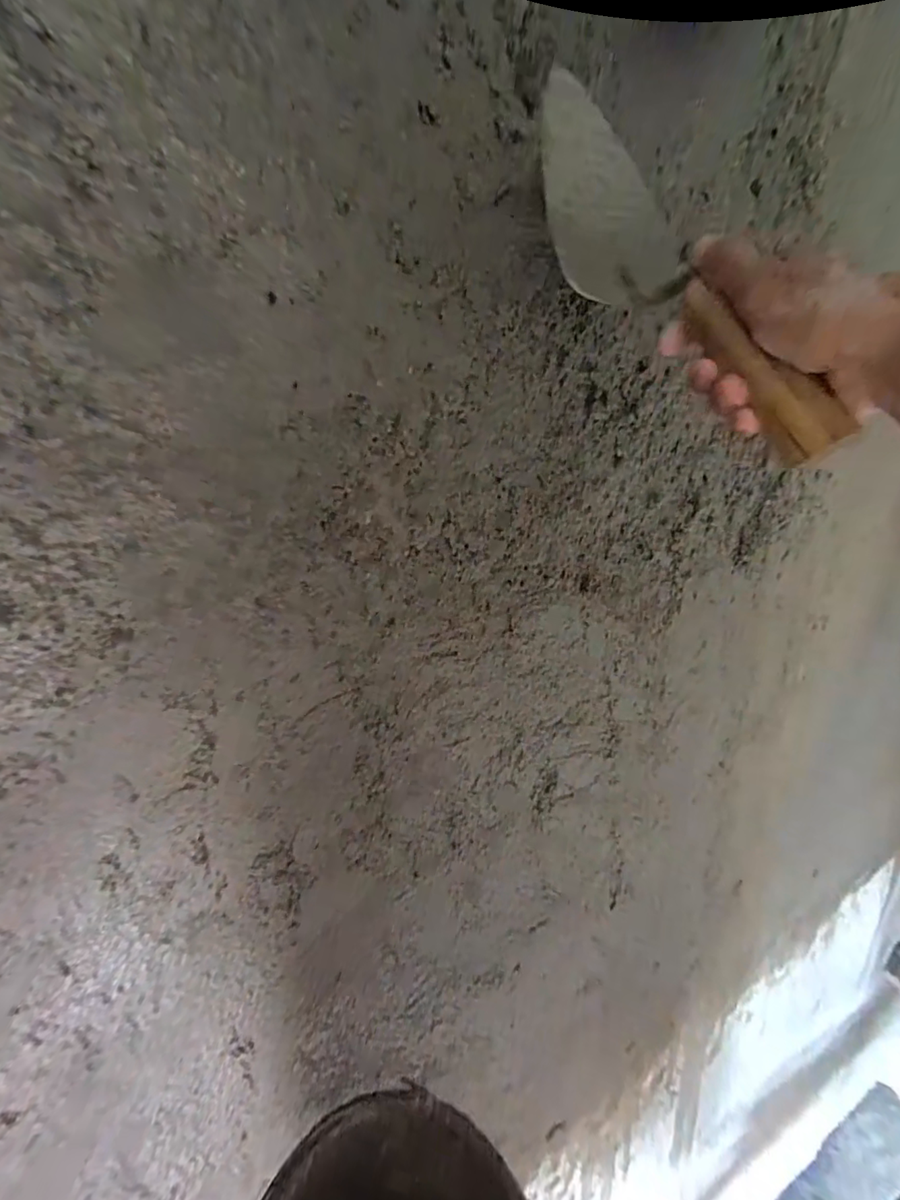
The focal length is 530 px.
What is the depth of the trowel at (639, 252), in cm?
32.4
